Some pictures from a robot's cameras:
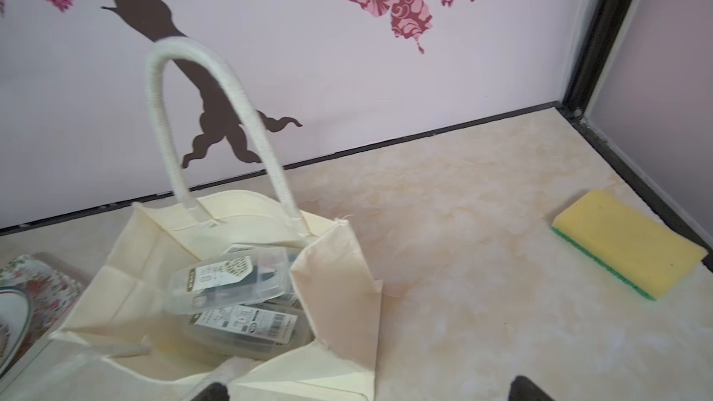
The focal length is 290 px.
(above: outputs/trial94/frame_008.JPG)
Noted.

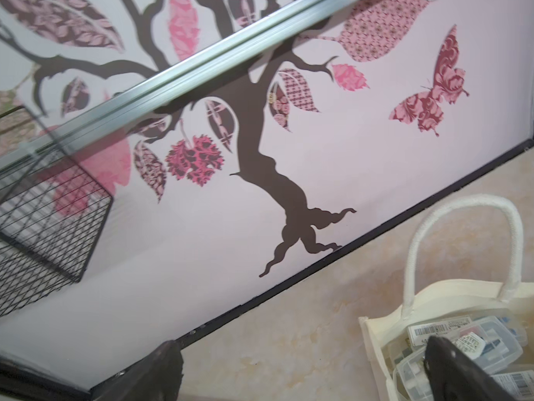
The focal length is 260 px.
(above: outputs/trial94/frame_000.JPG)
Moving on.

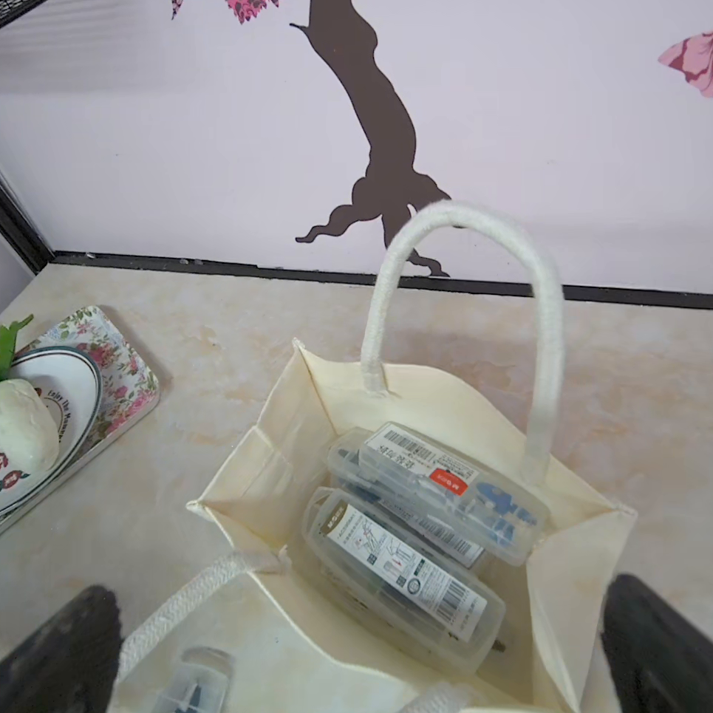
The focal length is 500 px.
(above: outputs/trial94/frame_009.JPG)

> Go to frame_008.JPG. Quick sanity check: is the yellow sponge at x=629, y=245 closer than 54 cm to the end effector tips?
Yes.
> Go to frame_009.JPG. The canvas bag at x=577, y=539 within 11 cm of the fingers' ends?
No.
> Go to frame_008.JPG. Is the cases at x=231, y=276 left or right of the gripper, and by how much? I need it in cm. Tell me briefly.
For the cases at x=231, y=276: 13 cm to the left.
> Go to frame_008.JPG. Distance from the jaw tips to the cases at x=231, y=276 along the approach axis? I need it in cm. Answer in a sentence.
It's 16 cm.
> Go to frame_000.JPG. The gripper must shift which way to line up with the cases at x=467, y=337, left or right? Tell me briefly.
My answer: right.
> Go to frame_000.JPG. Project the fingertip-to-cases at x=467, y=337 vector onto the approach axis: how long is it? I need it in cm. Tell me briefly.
Roughly 14 cm ahead of the tips.
